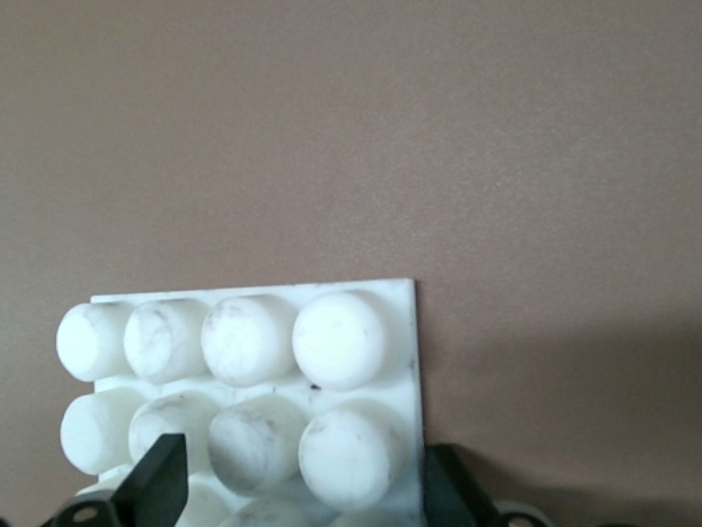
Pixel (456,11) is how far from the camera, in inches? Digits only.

5.8

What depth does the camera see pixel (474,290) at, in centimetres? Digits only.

14.6

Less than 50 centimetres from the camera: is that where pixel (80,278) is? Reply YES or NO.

YES

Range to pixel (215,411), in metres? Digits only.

0.165

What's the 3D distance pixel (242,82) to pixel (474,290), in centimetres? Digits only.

10.7

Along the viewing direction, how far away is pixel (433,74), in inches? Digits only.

6.0

